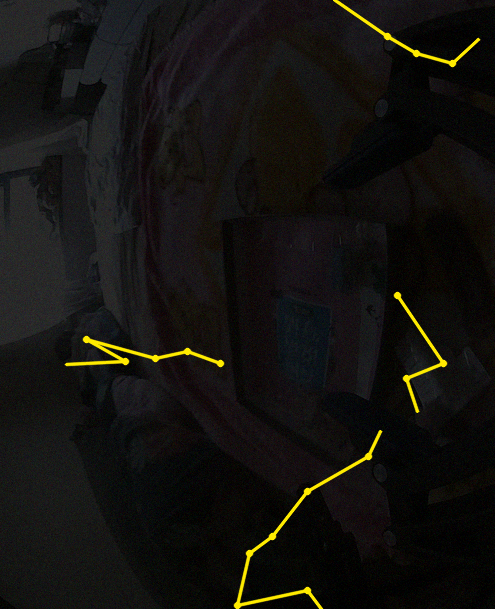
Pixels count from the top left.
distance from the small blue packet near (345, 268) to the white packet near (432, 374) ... 122 mm
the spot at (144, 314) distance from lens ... 896 mm
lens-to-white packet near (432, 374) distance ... 173 mm
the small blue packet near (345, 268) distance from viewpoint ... 227 mm
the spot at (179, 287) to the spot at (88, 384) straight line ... 1806 mm
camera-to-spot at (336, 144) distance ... 221 mm
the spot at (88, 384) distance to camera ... 1797 mm
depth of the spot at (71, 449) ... 1622 mm
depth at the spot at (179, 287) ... 577 mm
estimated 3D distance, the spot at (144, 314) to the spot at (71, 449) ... 1793 mm
